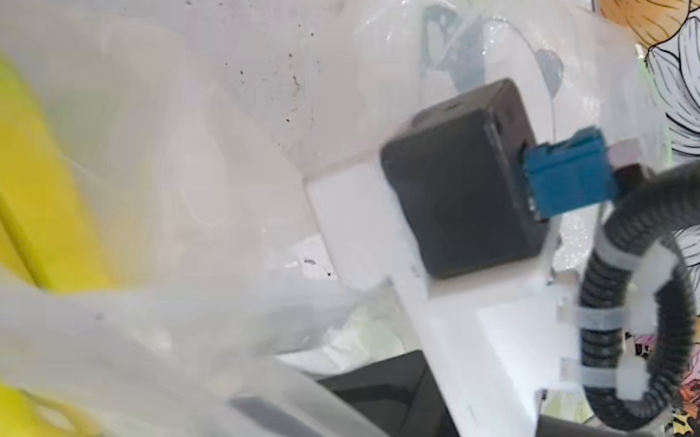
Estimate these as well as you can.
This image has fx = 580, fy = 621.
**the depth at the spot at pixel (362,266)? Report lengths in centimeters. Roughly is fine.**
14

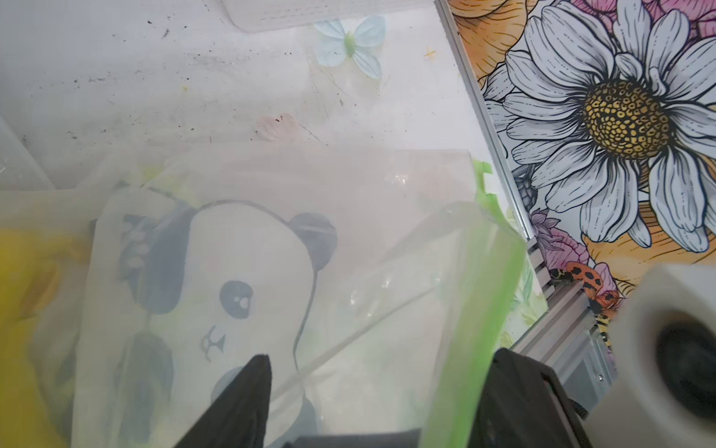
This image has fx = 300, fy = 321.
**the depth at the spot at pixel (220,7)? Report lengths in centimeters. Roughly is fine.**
30

